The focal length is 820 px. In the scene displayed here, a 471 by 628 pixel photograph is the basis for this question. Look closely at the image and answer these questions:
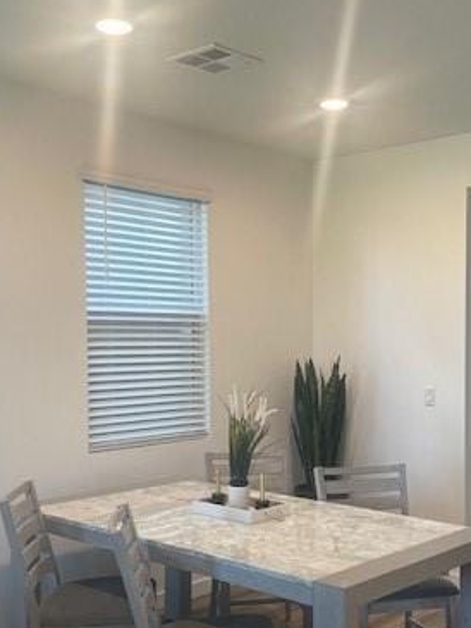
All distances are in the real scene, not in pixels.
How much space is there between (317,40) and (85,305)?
65.5 inches

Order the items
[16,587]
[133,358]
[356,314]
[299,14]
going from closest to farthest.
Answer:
[299,14] → [16,587] → [133,358] → [356,314]

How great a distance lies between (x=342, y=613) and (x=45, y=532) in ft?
4.56

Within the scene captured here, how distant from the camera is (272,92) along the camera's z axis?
3.89m

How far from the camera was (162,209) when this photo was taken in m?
4.48

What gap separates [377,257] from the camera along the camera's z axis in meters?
4.97

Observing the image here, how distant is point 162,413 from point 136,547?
6.26ft

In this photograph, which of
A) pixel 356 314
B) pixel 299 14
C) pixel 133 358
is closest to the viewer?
pixel 299 14

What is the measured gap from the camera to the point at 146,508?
348 centimetres

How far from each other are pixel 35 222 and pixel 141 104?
806 mm

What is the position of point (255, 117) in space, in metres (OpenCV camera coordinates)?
(0.10, -1.01, 4.32)

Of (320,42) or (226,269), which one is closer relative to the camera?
(320,42)

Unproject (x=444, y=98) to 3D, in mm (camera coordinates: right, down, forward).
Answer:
(997, -1019, 3957)

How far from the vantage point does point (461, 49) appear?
331 cm

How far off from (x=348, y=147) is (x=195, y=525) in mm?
2696

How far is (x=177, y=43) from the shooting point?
327 centimetres

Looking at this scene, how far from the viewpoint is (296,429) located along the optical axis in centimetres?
502

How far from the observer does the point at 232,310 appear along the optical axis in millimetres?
4776

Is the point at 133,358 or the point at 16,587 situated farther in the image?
the point at 133,358

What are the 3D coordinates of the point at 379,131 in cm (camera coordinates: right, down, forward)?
(79, -100, 456)

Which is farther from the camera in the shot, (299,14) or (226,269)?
(226,269)

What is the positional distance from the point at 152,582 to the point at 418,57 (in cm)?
232

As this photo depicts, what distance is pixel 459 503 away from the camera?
14.9 ft
